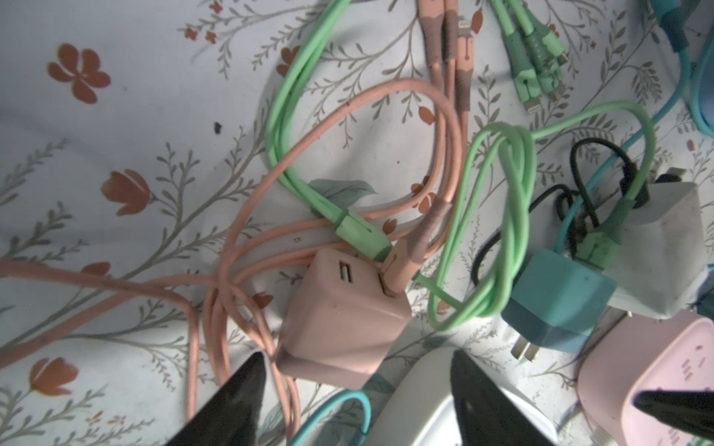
1. Assess if the spot at [187, 275] is at a larger distance from the camera than the spot at [510, 22].
Options: Yes | No
No
2. Taking depth into account, what's the distance between the spot at [151, 151] and the spot at [362, 36]?
Options: 0.097 m | 0.259 m | 0.158 m | 0.059 m
0.097 m
3. Give me the depth of the spot at [362, 36].
Options: 0.065 m | 0.111 m
0.111 m
4. What's the distance to the spot at [193, 134] from the camera position?
Options: 0.278 m | 0.166 m | 0.099 m
0.099 m
